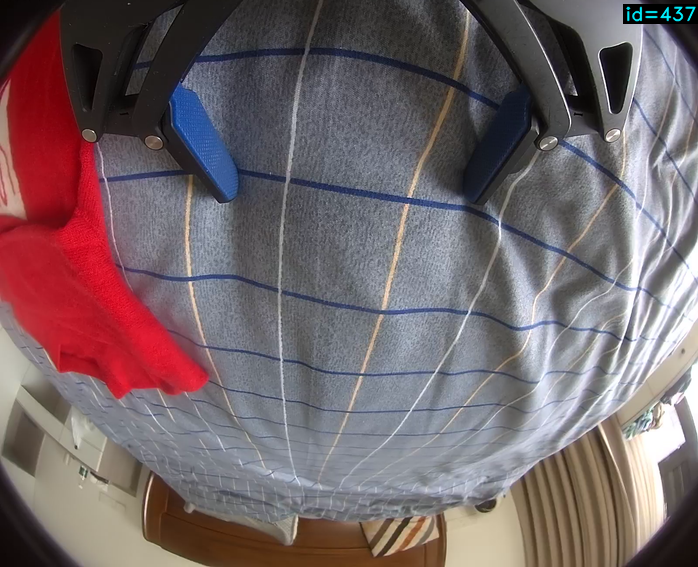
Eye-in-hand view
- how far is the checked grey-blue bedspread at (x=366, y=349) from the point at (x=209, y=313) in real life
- 8.4 centimeters
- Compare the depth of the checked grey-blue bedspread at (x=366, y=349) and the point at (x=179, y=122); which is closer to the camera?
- The point at (x=179, y=122)
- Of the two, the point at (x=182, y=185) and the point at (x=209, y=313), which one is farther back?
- The point at (x=209, y=313)
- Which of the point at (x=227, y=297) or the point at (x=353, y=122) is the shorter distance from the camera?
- The point at (x=353, y=122)
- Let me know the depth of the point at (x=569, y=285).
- 11.9 centimeters
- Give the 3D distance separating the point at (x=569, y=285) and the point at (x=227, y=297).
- 18.5 centimeters
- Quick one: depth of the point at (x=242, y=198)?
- 8.9 centimeters
